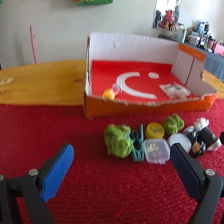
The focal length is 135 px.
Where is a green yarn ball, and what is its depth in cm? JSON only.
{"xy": [118, 142], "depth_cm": 15.4}
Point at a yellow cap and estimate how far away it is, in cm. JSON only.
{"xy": [155, 130], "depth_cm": 19.7}
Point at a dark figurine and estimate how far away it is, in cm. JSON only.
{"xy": [196, 144], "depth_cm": 17.4}
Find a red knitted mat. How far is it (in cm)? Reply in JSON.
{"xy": [99, 186], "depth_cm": 13.2}
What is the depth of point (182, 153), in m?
0.089
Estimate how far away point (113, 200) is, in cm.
12.0
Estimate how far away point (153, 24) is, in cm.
117.5
